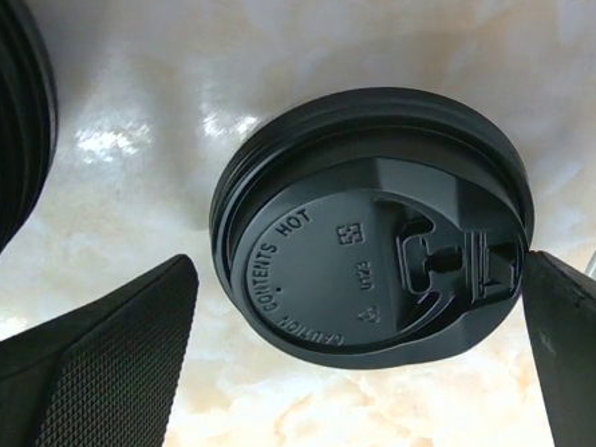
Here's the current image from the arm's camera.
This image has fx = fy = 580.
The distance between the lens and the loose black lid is 13.9 centimeters.
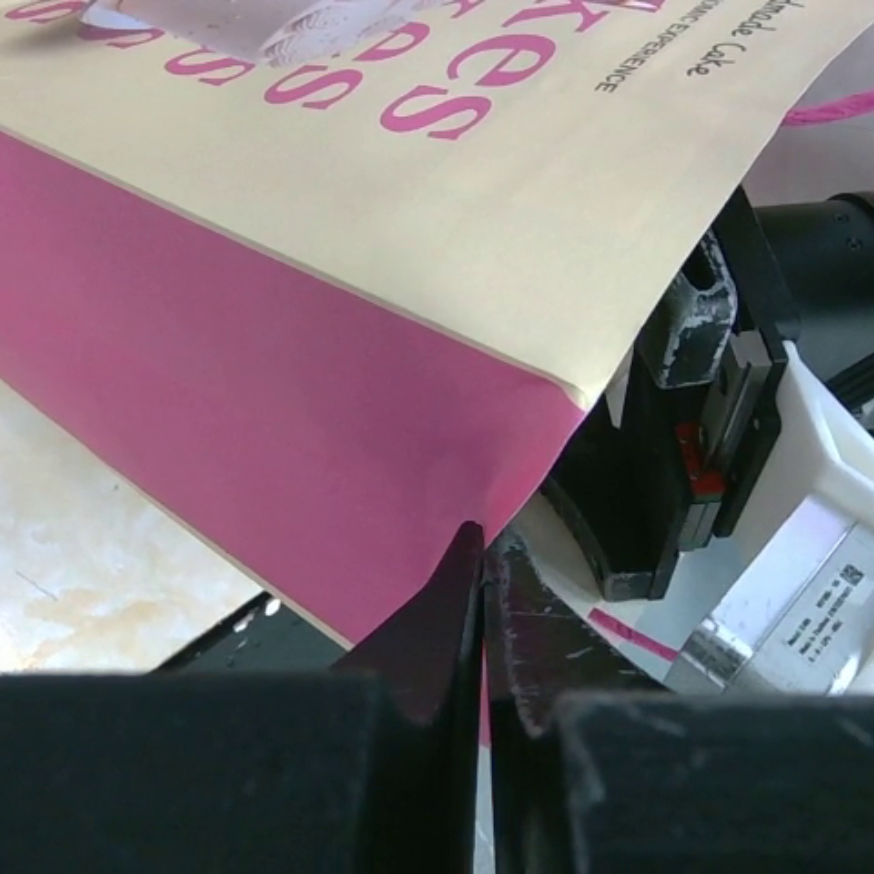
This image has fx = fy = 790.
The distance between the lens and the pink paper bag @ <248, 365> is 15.9 centimeters.
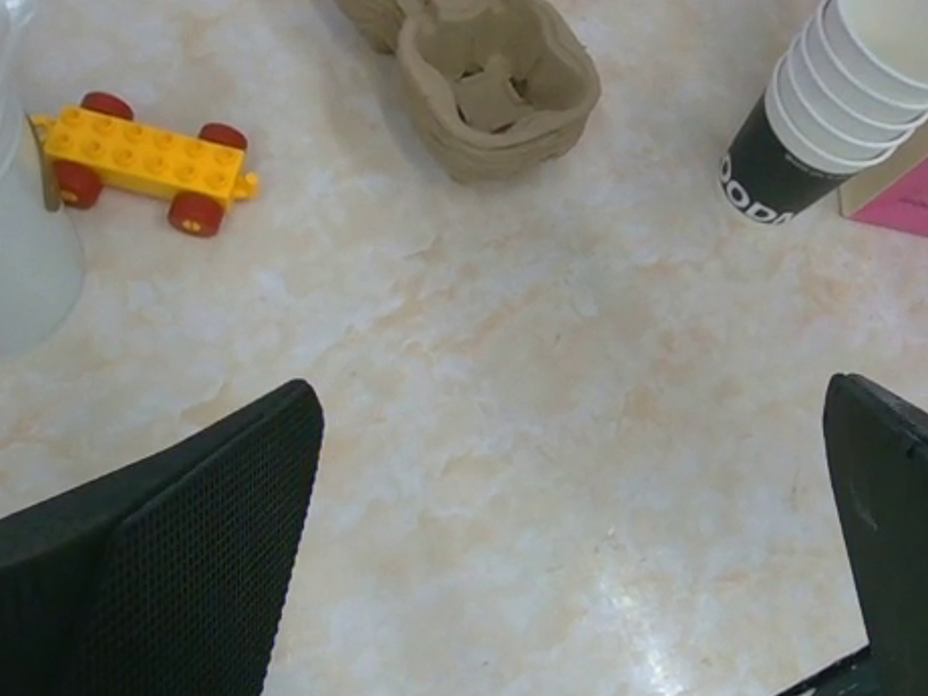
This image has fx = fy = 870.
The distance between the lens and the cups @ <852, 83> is 46.2 centimeters.
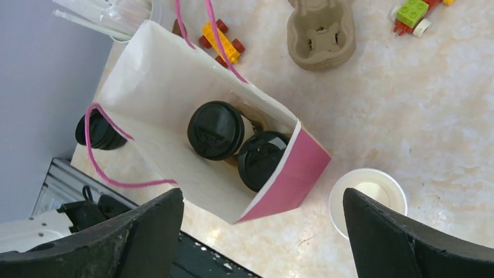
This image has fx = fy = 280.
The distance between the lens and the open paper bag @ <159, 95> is 36.4 centimeters.
